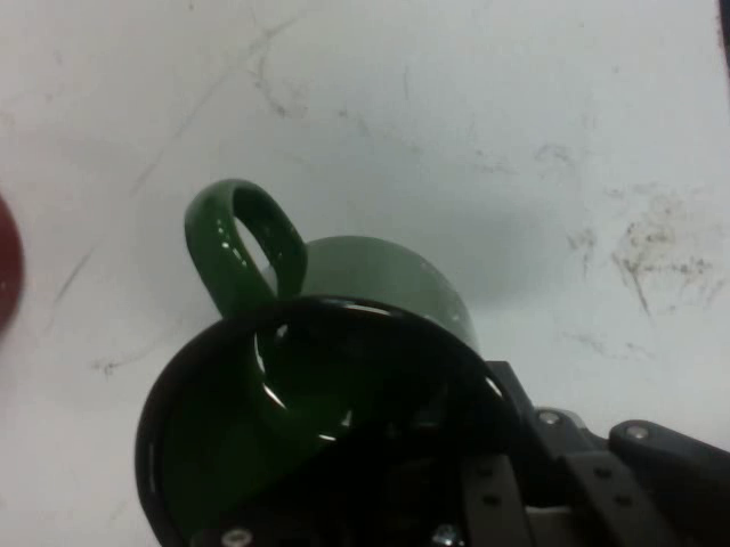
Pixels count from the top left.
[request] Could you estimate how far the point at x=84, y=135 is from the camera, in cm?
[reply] ~28.9 centimeters
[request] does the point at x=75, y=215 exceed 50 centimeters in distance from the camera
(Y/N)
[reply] N
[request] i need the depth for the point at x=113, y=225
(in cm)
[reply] ~29.4 centimeters
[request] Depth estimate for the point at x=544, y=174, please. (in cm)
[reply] ~26.8 centimeters
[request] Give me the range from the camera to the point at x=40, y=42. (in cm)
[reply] ~28.6 centimeters
